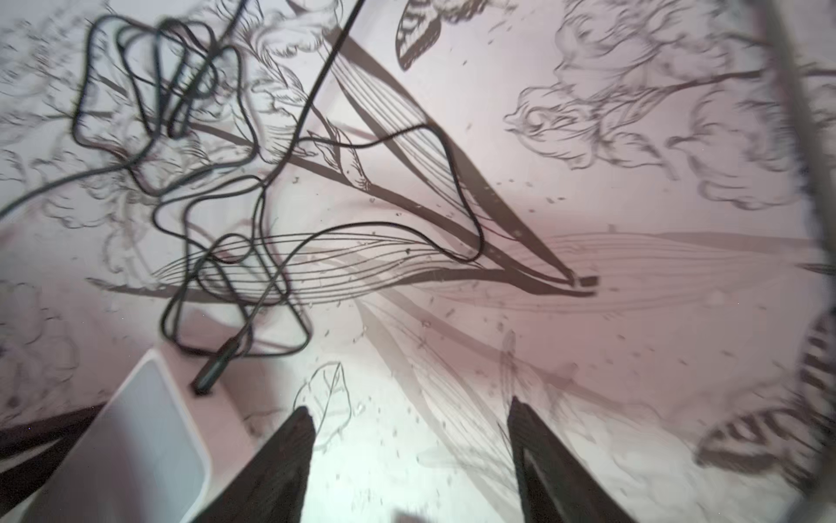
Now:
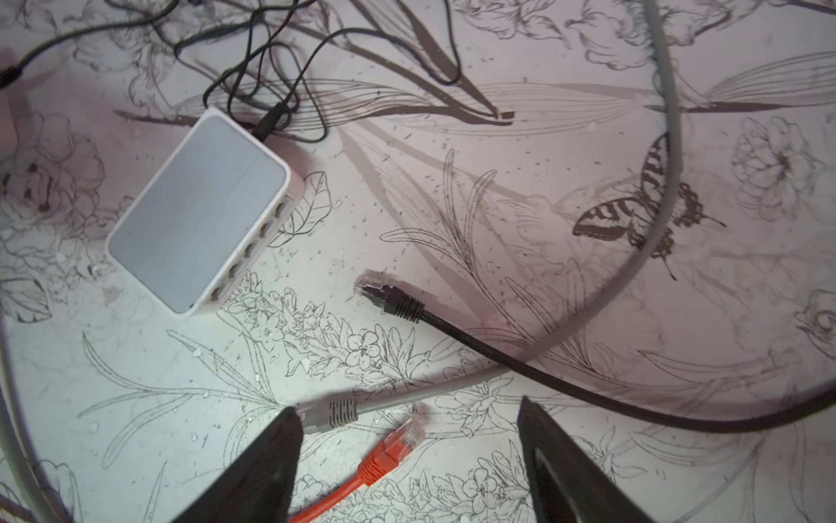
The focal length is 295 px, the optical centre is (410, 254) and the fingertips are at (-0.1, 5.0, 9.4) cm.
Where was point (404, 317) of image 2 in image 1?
out of view
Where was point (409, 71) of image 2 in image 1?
[448, 219]
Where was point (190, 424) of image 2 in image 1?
out of view
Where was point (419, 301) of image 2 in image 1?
out of view
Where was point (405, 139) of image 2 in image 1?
[446, 316]
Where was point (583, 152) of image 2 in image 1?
[705, 337]
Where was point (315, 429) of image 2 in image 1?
out of view
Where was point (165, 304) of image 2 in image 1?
out of view
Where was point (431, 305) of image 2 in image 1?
out of view
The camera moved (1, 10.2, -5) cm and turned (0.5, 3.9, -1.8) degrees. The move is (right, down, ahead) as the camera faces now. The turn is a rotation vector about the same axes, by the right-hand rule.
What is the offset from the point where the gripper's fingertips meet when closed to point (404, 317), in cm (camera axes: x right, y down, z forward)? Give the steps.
In image 1: out of view, so can't triangulate
Depth ≈ 17.4 cm
Right of the camera ≈ -0.3 cm
Down from the camera ≈ 3.5 cm
Offset = (right, down, depth) − fingertips = (-0.3, 3.5, 17.4) − (-0.1, 5.0, 9.4) = (-0.2, -1.5, 8.0) cm
Would closing now pinch that exact spot? no
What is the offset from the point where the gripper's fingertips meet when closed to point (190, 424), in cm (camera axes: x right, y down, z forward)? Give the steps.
In image 1: out of view, so can't triangulate
Depth ≈ 18.0 cm
Right of the camera ≈ -13.4 cm
Down from the camera ≈ 9.7 cm
Offset = (right, down, depth) − fingertips = (-13.4, 9.7, 18.0) − (-0.1, 5.0, 9.4) = (-13.3, 4.7, 8.6) cm
Would closing now pinch that exact spot? no
